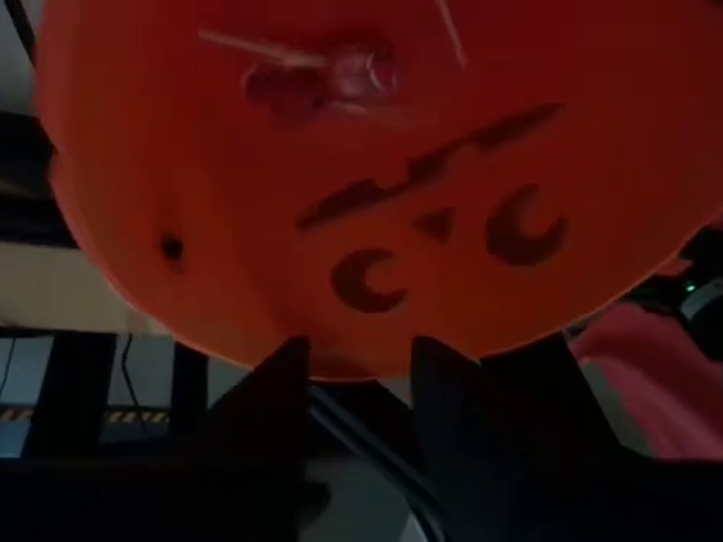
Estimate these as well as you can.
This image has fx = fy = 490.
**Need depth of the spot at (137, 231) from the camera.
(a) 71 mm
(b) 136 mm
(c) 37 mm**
b

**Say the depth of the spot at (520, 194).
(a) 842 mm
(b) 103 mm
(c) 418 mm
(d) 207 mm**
d

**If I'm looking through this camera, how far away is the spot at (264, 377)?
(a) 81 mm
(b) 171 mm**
a

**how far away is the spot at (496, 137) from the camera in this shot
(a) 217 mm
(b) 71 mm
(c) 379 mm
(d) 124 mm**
a

